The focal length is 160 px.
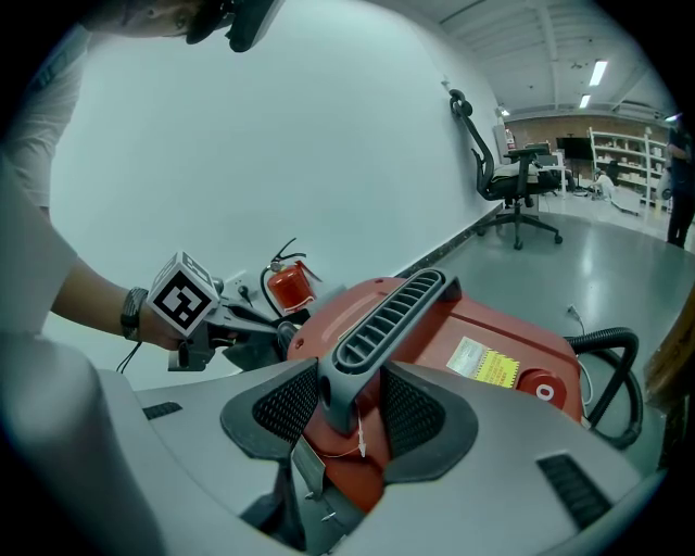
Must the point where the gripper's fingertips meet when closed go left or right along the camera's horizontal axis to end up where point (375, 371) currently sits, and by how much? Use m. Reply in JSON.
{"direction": "right", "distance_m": 0.022}

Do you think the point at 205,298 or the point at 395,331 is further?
the point at 205,298

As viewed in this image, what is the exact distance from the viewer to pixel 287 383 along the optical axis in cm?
7.4

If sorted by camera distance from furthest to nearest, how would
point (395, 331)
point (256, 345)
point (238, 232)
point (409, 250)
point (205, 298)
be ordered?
1. point (409, 250)
2. point (238, 232)
3. point (256, 345)
4. point (205, 298)
5. point (395, 331)

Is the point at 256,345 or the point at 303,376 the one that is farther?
the point at 256,345

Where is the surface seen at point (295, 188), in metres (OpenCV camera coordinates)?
(-0.197, -0.338, 0.546)

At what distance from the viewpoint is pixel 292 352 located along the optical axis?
139 millimetres

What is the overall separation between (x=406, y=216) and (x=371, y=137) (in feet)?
1.41

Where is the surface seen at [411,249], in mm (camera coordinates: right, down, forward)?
(350, -172, 889)

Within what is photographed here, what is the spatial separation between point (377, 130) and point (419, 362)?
3.020 feet

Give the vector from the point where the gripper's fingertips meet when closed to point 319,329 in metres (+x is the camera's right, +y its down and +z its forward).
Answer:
(-0.022, -0.004, 0.050)

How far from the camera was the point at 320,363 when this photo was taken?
9.7cm

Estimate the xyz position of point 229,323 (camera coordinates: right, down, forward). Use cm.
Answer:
(-16.2, 5.9, 19.0)

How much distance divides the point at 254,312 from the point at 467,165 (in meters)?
1.64

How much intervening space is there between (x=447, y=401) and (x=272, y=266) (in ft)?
1.75

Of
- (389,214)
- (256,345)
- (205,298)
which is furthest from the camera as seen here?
(389,214)

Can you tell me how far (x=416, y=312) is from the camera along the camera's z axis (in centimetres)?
9.3

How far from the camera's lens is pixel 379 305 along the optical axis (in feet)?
0.35

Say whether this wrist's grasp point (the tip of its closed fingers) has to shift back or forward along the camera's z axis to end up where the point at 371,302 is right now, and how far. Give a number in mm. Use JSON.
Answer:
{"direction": "forward", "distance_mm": 73}

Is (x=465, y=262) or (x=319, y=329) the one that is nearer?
(x=319, y=329)

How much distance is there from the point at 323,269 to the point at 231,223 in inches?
15.32

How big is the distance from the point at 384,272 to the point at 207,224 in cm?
79.0

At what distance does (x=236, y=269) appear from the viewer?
0.52m

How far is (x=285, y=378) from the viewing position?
75 mm

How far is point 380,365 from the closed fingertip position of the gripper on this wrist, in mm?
30

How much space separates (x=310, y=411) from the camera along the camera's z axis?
0.09 m

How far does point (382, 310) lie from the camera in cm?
10.2
